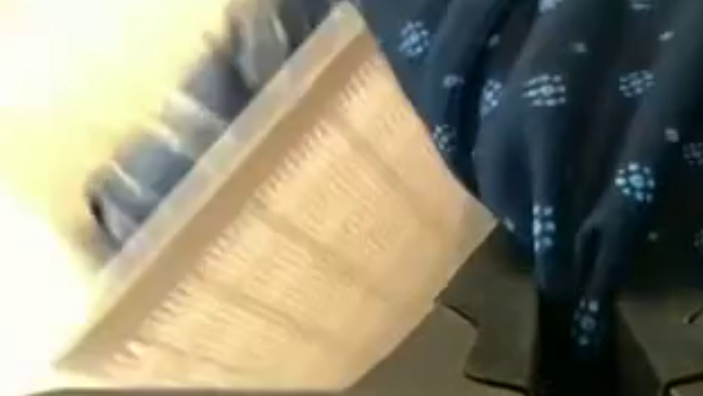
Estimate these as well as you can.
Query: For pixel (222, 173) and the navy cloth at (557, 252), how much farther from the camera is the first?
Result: Approximately 17.1 centimeters
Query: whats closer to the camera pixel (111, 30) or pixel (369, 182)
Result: Pixel (369, 182)
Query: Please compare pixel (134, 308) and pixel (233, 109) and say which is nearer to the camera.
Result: Pixel (134, 308)
